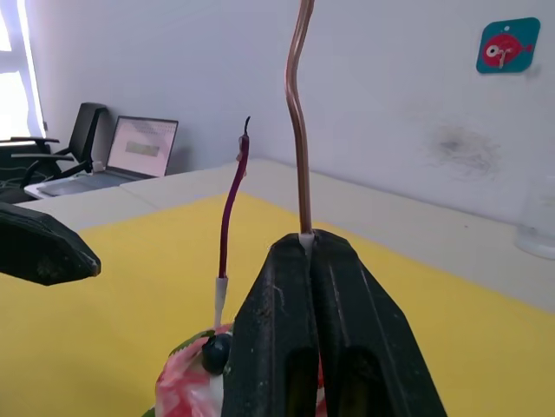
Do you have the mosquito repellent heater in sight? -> no
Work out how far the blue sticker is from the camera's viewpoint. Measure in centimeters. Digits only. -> 51.0
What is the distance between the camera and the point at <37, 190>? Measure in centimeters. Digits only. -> 107.0
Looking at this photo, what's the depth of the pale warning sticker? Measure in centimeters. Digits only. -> pale warning sticker not found
